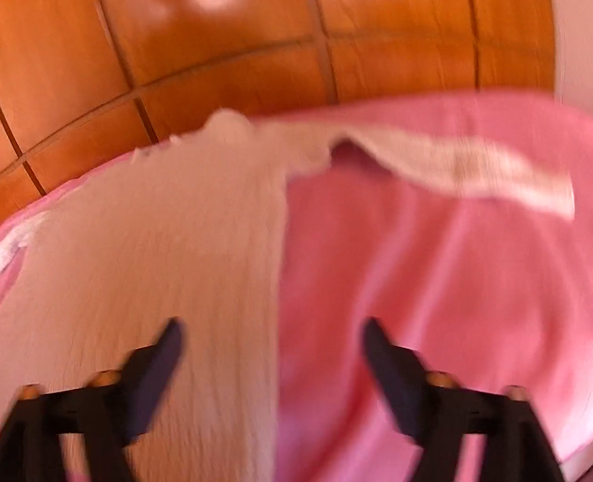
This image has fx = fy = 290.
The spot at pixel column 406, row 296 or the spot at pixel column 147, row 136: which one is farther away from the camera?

The spot at pixel column 147, row 136.

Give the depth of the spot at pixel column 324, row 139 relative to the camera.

~0.327 m.

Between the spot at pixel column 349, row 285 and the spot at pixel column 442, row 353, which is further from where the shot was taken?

The spot at pixel column 349, row 285.

